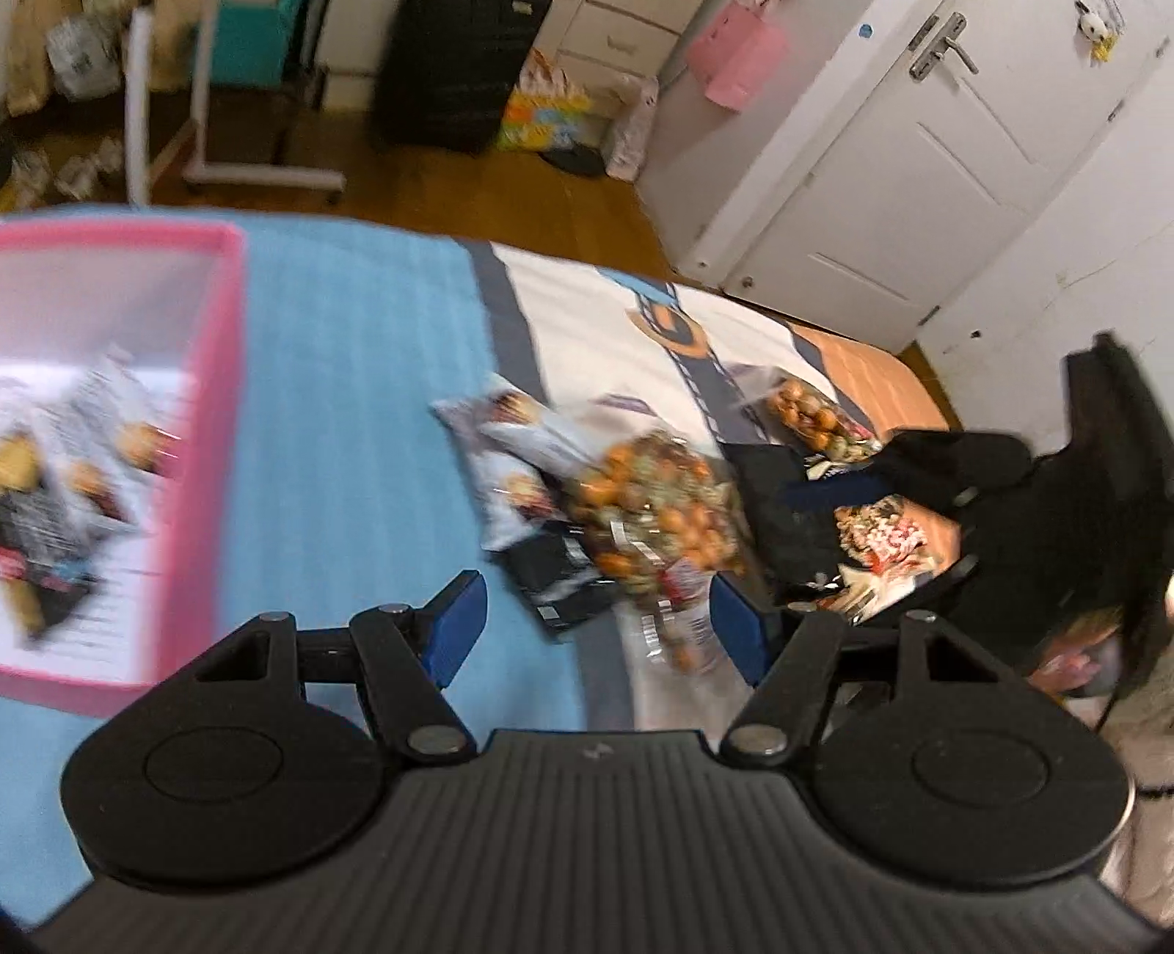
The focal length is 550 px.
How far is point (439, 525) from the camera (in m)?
0.29
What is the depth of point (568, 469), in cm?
30.2
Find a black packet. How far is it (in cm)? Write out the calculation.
Position in the image: (552, 571)
Endpoints: (532, 535), (589, 618)
Size in pixels = √((589 - 532)² + (618 - 535)²) = 101 px
Real size ≈ 5.4 cm
Distance from the camera = focal length · real size / size in pixels = 550 · 5.4 / 101 = 29.4 cm
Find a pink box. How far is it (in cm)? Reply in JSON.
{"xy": [156, 289], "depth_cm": 20.4}
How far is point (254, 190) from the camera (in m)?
0.93
